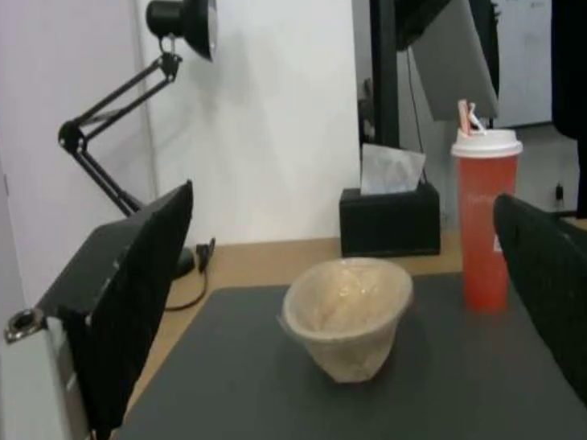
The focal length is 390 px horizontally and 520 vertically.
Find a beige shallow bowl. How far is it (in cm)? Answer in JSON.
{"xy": [342, 309], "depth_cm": 53.4}
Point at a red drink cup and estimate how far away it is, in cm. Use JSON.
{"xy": [487, 154], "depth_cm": 50.4}
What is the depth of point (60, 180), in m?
1.024
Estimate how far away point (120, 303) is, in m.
0.091
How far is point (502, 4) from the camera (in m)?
2.633
